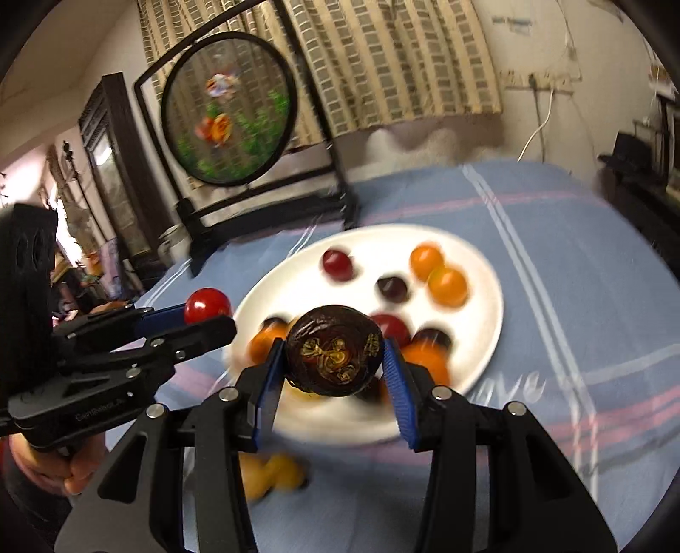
Can you tell how much farther the camera is from the surface at 503,82 than from the plate at 485,340?
Something like 44.9 cm.
Could you estimate how far the dark purple passion fruit at 334,349 is from the camera?
Its depth is about 10.7 cm.
I want to know how far the surface at 523,179 is from the camera.
About 34.5 cm from the camera.
Does the surface at 365,126 lie farther from the camera than the surface at 434,316? Reply YES or NO.
YES.
What depth does the camera see the surface at 306,124 at?
The depth is 79.4 cm.
Where along the depth axis is the surface at 366,241, counting from the camera?
About 31.9 cm.
Judge whether the surface at 422,286 lies more than 10 cm away from the camera. Reply YES or NO.
YES.
